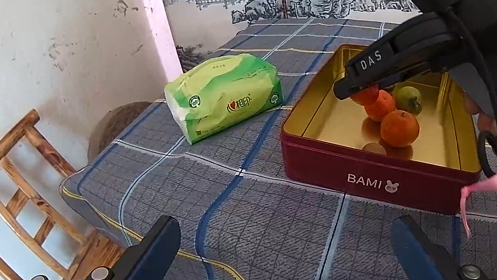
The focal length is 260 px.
Q1. Were this image turned on its side clockwise, would the orange located at (x=398, y=126) be shown below or above the green tissue pack?
1. below
2. above
A1. 1. below

Q2. Suppose the camera were aimed squarely at the orange located at (x=398, y=126). Which way, right or left, should it pan to center the green tissue pack?
1. right
2. left
A2. 2. left

